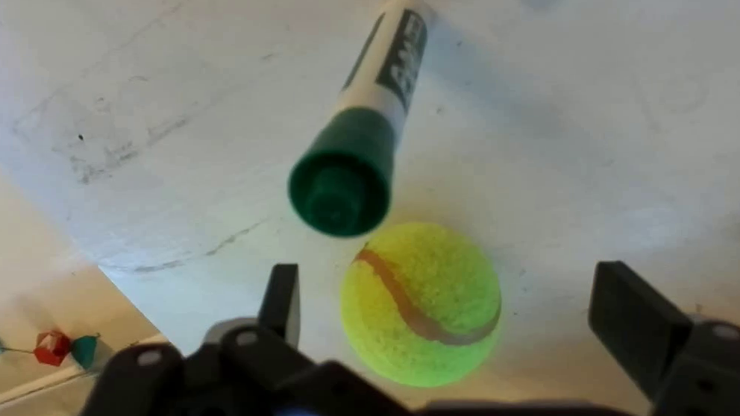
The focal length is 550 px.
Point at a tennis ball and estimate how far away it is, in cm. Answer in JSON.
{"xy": [420, 293], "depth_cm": 18.6}
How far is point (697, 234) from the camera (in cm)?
20.8
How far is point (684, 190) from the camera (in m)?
0.199
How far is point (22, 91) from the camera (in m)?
0.228
